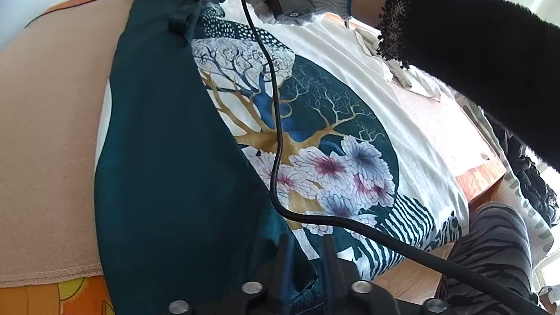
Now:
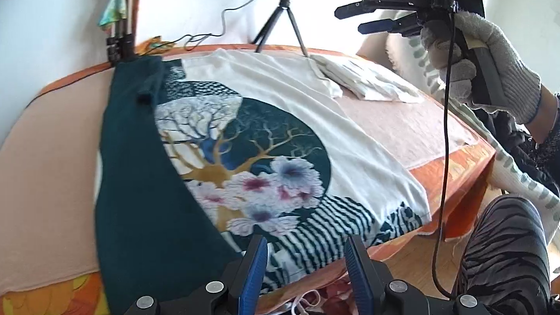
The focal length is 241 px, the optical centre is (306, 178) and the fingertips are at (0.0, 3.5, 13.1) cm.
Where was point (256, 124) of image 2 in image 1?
[316, 89]
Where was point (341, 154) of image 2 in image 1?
[402, 146]
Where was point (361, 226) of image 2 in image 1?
[425, 233]
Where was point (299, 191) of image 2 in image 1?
[373, 184]
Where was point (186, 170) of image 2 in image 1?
[239, 131]
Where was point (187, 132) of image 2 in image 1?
[234, 79]
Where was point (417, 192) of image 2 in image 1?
[462, 203]
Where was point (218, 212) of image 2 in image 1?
[290, 199]
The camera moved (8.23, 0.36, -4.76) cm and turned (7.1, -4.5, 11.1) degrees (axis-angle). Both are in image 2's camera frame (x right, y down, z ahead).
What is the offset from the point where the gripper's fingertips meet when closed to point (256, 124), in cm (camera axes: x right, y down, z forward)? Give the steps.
Match in image 1: (316, 89)
Lens distortion: small
Without the rotation = (316, 89) rotated by (-7.1, 4.5, -11.1) degrees = (320, 119)
Shift in x = 320 − 256 = 64 px
Pixels from centre = 320 − 306 = 14 px
Depth = (focal length × move right − pixels from centre × move ahead) ÷ shift = (241 × 8.23 − 14 × (-4.76)) ÷ 64 = (1983.43 − (-66.64)) ÷ 64 = 2050.07 ÷ 64 = 32.0 cm
Right of the camera ≈ -6.9 cm
Down from the camera ≈ -7.4 cm
From the fingertips = (right, down, depth) − fingertips = (-6.9, -7.4, 32.0) − (0.0, 3.5, 13.1) = (-6.9, -10.9, 18.9) cm
Would closing now pinch that exact spot? no
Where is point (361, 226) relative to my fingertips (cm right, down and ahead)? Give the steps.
Match in image 1: (425, 233)
Lens distortion: too large to triangulate
Depth ≈ 23.4 cm
Right of the camera ≈ 5.6 cm
Down from the camera ≈ 4.8 cm
From the fingertips = (right, down, depth) − fingertips = (5.6, 4.8, 23.4) − (0.0, 3.5, 13.1) = (5.6, 1.3, 10.3) cm
Would closing now pinch that exact spot? no
